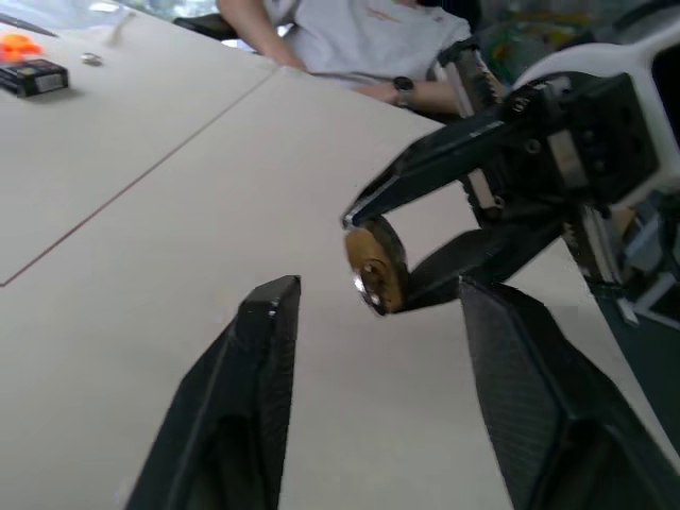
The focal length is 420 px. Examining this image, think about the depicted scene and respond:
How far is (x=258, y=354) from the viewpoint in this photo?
67 mm

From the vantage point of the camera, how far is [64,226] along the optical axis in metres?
0.249

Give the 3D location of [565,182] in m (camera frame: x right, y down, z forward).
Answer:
(0.074, -0.024, 0.136)

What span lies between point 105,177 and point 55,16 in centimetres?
36.3

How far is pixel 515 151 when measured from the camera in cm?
14.2

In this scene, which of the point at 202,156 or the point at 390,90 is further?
the point at 390,90

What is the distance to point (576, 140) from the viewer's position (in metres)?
0.127

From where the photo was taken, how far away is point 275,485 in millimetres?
73

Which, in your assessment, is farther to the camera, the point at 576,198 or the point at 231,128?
the point at 231,128

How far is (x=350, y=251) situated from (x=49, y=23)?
564mm

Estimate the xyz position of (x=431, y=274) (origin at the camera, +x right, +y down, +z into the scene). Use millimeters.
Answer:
(28, 6, 129)

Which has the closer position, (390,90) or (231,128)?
(231,128)

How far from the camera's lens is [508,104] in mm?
129

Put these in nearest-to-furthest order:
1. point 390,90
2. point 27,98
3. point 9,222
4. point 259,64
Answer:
point 9,222, point 27,98, point 259,64, point 390,90

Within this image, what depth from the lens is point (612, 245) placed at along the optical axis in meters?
0.135

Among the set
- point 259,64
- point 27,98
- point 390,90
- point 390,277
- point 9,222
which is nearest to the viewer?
point 390,277

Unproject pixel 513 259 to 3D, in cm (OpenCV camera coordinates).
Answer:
(5.7, 0.1, 13.7)

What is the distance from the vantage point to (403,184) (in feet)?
0.392

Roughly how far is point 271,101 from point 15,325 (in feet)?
1.247

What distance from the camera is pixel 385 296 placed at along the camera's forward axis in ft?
0.409

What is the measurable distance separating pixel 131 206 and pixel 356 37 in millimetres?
803

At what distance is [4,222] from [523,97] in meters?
0.275

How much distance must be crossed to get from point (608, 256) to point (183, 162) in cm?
30.8
